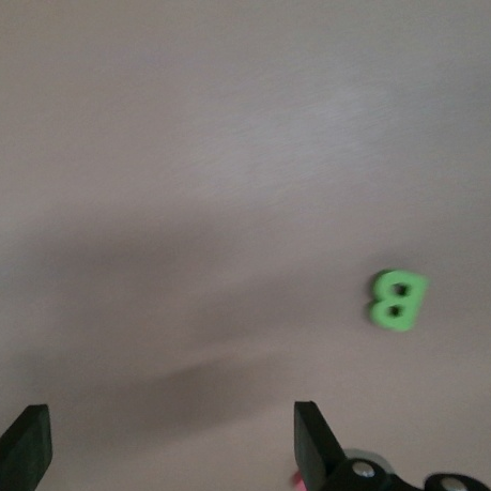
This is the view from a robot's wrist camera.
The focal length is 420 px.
Edge to edge, the green letter at (398, 289) spans 2.6 centimeters.
The image puts the green letter at (398, 289) at a depth of 22.4 centimeters.
